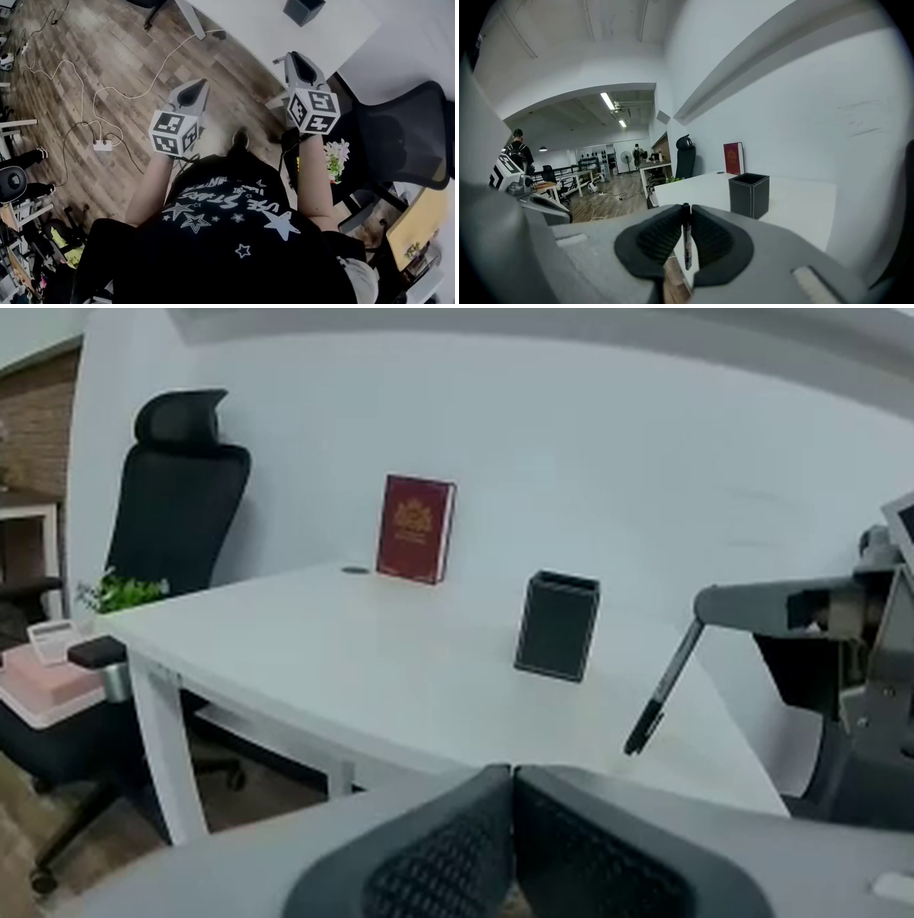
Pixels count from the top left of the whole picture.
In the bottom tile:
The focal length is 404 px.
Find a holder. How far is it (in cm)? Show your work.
Location: (557, 626)
Opposite edges: (523, 619), (592, 632)
Span in pixels = sqrt((592 - 523)^2 + (632 - 619)^2) = 70 px
Actual span ≈ 8.5 cm
Depth = focal length * actual span / span in pixels = 404 * 8.5 / 70 = 49.1 cm
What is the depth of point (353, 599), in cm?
68.4
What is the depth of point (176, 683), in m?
0.40
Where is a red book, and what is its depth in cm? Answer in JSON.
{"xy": [418, 529], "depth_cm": 86.0}
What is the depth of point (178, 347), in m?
0.98
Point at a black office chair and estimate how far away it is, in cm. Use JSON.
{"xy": [165, 521], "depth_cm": 85.2}
